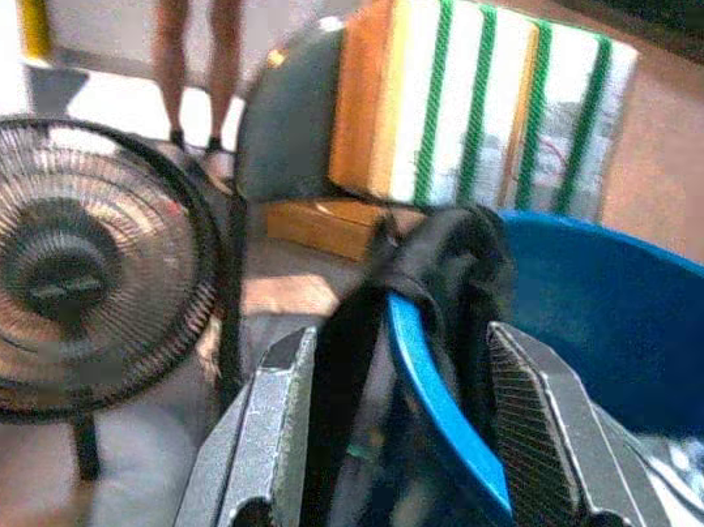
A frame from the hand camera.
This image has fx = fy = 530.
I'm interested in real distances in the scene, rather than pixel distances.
Judging from the image, how far is the point at (291, 192) from the point at (187, 287)? Reply in plain English.
roughly 17.6 cm
Which is further off, the point at (319, 189) or the point at (677, 71)? Reply in plain English.
The point at (677, 71) is the more distant one.
What is the depth value of the point at (112, 274)? Reply in plain English.
Looks like 53.1 cm.
How far away from the viewer does the point at (490, 140) sit? Reply in plain English.
44.5 cm from the camera.
Let me know the depth of the point at (56, 334). Reply in plain English.
Its depth is about 52.3 cm.
